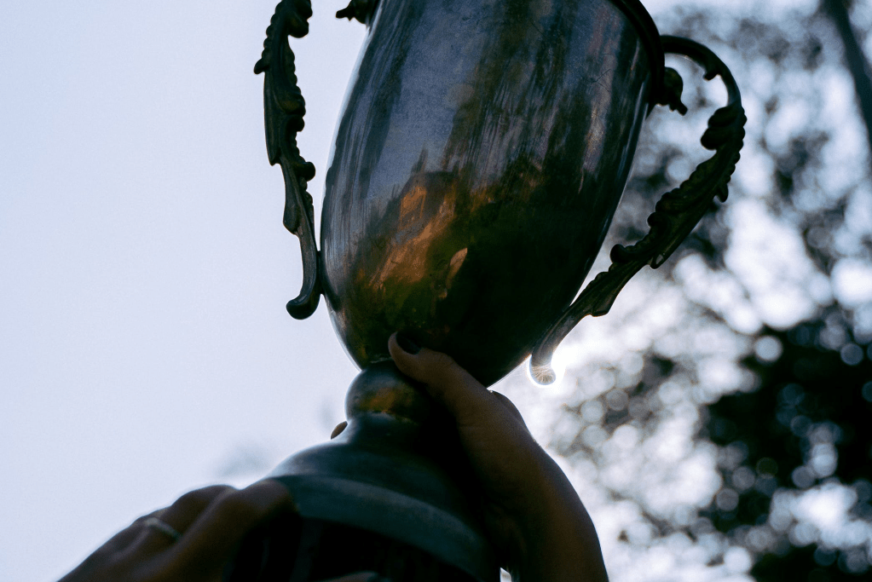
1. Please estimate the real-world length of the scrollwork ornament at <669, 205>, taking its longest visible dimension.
around 17.5 centimetres
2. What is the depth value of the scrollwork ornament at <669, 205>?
Approximately 57.5 centimetres.
